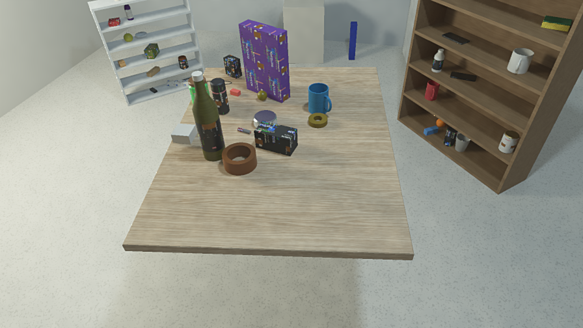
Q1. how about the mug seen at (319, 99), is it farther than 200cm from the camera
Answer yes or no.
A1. No.

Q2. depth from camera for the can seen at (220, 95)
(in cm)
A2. 140

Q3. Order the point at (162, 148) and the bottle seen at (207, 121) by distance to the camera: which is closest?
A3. bottle seen at (207, 121)

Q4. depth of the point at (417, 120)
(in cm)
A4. 273

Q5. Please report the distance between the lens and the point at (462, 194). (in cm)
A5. 221

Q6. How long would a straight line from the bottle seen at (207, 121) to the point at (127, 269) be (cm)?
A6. 117

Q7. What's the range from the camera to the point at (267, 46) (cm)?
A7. 138

